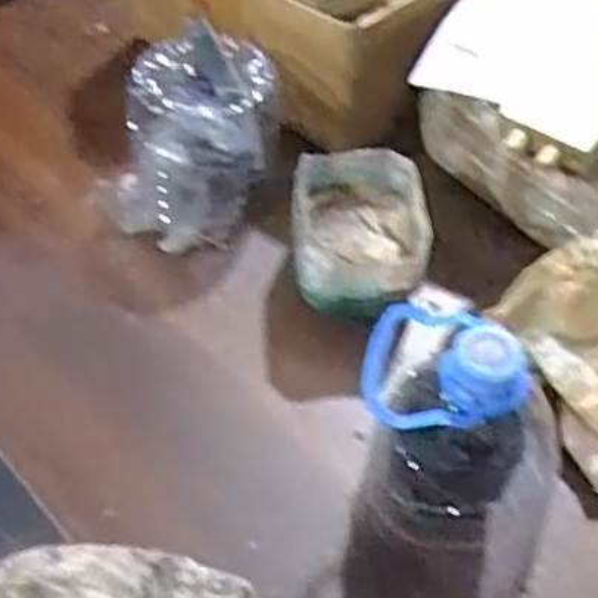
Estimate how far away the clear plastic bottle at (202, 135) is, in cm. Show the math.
Opposite edges: (207, 21), (168, 253)
Actual size ≈ 16.9 cm
Size in pixels = √((207 − 168)² + (253 − 21)²) = 235 px
Focal length ≈ 930 px
Depth = focal length × actual size / size in pixels = 930 × 16.9 / 235 = 66.9 cm
